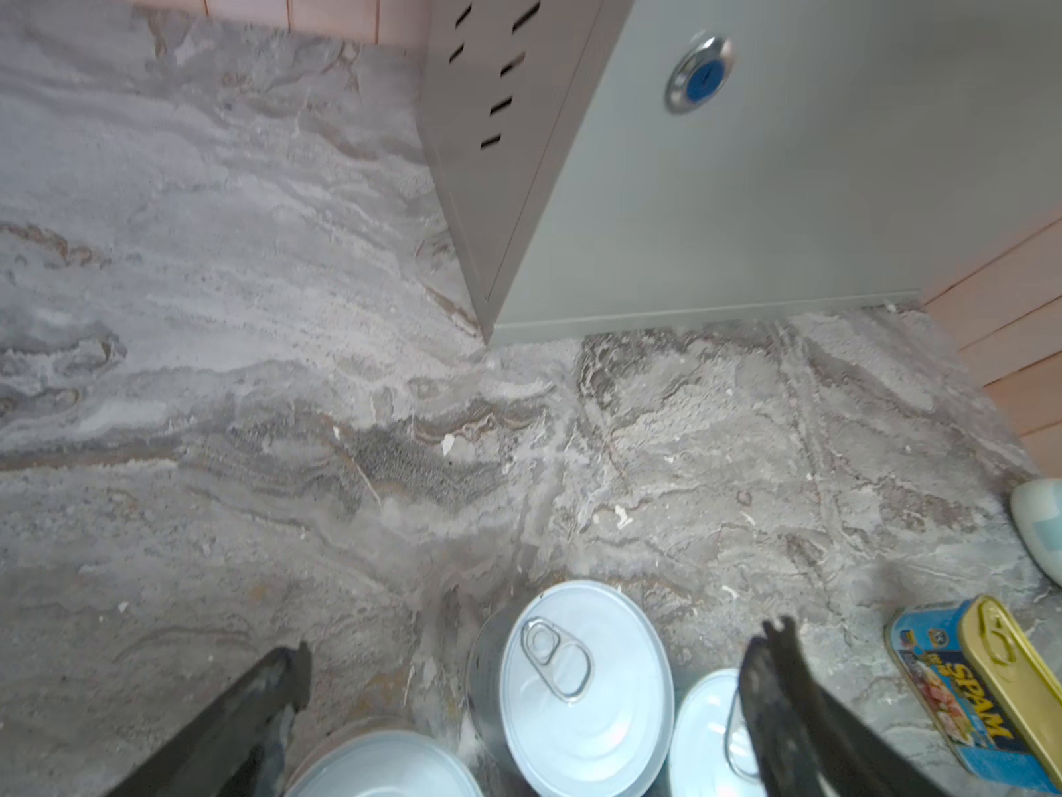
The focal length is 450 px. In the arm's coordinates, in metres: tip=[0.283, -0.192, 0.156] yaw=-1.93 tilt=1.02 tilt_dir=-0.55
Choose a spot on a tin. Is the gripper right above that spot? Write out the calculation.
Tin: at (997, 697)
Going straight down, the gripper lands at: (421, 683)
Gap right in the picture: about 0.331 m
Gap up in the picture: about -0.007 m
Picture right, in the arm's axes = (cos(yaw), sin(yaw)) = (cos(-1.93), sin(-1.93)) = (-0.352, -0.936)
Picture up, in the arm's axes = (-sin(yaw), cos(yaw)) = (0.936, -0.352)
Move = gap right * picture right + gap up * picture up = 0.331 * (-0.352, -0.936) + (-0.007) * (0.936, -0.352) = (-0.123, -0.307) m
New position = tip + move = (0.283, -0.192) + (-0.123, -0.307) = (0.160, -0.499) m
Distance to move = sqrt((-0.123)^2 + (-0.307)^2) = 0.331 m
Lined up (within 0.02 m)? 0.331 >= 0.02, so no
